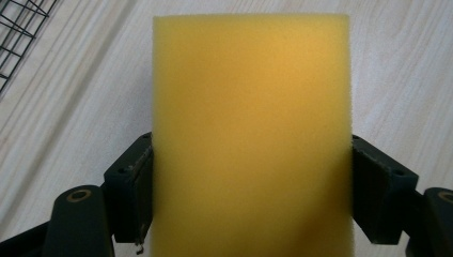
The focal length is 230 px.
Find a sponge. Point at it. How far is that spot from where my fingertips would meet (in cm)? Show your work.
Where the fingertips would meet: at (247, 141), depth ≈ 11.2 cm
Sponge: at (251, 133), depth ≈ 7.1 cm
Forward = object depth - fingertip depth = 7.1 - 11.2 = -4.1 cm
Right of the fingertips ≈ -0.3 cm
Down from the fingertips ≈ -0.5 cm
Total distance = √(forward² + right² + down²) = √((-4.1)² + (-0.3)² + (-0.5)²) = 4.1 cm
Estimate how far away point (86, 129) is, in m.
0.125
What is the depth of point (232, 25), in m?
0.069
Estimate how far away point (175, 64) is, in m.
0.072
